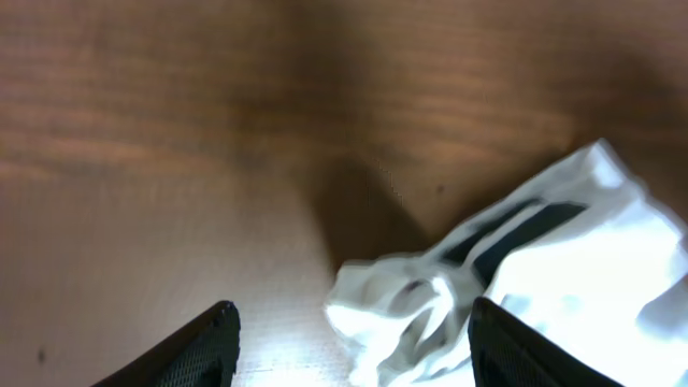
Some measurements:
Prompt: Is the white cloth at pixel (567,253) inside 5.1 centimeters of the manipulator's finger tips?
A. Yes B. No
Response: B.

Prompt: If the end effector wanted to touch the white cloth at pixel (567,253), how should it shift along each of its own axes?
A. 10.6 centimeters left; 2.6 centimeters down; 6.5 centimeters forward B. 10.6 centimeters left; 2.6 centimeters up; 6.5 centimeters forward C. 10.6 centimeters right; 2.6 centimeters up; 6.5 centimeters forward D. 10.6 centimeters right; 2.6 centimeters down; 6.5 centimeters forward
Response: D.

